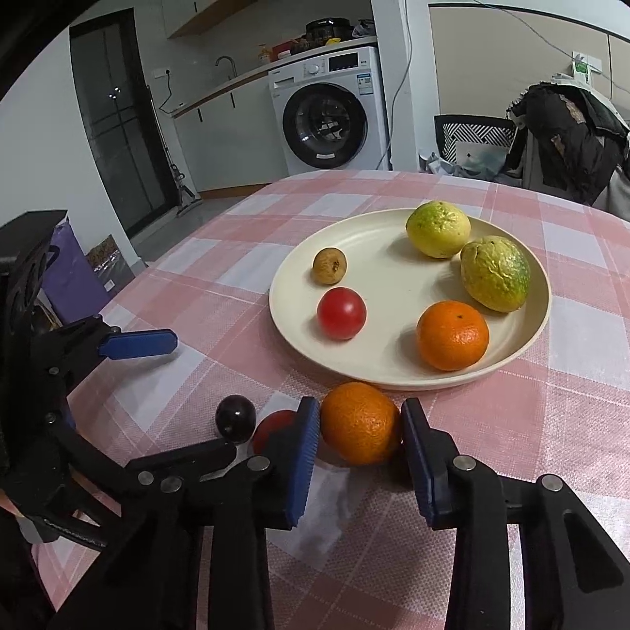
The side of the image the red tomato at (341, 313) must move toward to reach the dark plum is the left.
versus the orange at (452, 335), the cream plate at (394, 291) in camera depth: farther
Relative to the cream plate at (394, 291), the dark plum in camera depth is closer.
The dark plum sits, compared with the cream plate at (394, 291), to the left in the photo.
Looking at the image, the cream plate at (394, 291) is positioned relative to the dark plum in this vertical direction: up.
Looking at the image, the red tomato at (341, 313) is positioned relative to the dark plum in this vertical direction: up.
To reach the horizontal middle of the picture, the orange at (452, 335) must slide left.
